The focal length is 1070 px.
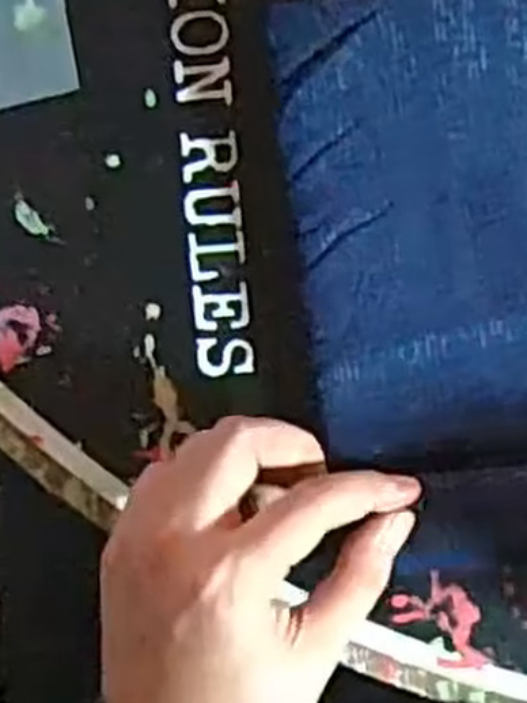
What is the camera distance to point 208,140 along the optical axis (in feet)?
1.39

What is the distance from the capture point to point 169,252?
1.396 ft

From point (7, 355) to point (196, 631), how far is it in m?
0.15

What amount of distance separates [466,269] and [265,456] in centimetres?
10.0

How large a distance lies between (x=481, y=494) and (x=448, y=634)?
5.8cm

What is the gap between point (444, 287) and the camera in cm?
39.1

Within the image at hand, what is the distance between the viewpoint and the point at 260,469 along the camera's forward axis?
14.85 inches

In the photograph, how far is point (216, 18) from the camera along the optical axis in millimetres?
420

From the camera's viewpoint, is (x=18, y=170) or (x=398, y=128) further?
(x=18, y=170)

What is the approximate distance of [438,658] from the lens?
0.41 metres

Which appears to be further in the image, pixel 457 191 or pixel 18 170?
pixel 18 170

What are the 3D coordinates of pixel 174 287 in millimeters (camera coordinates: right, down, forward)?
(-34, -25, 426)

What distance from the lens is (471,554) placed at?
16.06 inches

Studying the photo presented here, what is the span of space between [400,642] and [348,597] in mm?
47

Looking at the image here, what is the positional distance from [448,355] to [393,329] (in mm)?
23

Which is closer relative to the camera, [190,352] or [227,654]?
[227,654]

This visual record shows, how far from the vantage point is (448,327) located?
1.287 ft

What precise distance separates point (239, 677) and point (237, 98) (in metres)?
0.22

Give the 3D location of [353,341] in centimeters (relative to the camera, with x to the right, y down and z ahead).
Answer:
(3.4, -0.3, 39.7)

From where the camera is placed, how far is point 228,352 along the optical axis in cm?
42.2

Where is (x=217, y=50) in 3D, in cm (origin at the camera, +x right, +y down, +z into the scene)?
(-1.7, -11.4, 42.1)
